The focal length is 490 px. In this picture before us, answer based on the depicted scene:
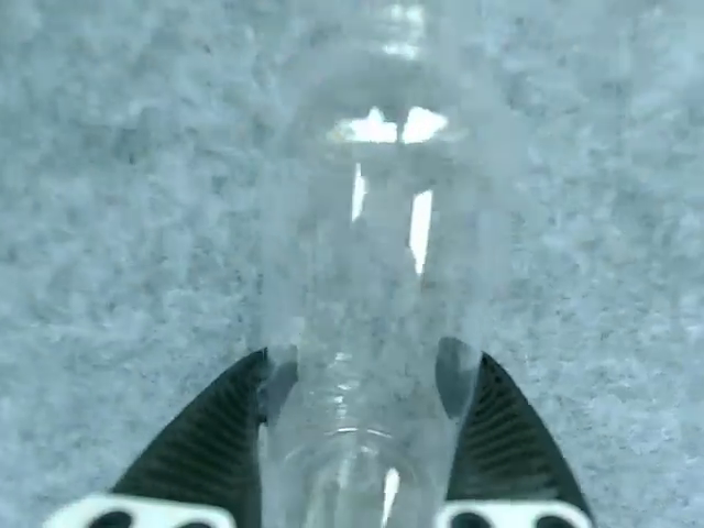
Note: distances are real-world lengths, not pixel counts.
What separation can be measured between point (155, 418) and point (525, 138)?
0.373 feet

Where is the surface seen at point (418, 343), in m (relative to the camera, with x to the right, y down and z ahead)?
(0.012, 0.018, 0.111)

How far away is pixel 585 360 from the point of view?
12.0 centimetres

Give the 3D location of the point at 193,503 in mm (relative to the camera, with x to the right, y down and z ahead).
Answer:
(-26, 37, 76)

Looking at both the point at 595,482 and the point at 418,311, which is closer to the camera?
the point at 418,311

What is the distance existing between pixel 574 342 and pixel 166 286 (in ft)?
0.318

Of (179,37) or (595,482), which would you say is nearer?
(179,37)

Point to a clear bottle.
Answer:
(385, 265)

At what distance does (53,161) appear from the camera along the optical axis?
0.345 ft

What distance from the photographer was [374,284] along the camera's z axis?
107 millimetres

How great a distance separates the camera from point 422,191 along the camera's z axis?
0.104 m

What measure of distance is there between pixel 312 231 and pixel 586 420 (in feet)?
0.278

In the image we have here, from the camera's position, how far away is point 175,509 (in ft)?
0.242

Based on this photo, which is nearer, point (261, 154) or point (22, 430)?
point (261, 154)

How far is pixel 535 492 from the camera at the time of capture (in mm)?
80

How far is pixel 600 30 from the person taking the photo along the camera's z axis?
93 mm

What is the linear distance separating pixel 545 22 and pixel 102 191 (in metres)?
0.096

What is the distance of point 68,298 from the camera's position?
0.118 metres
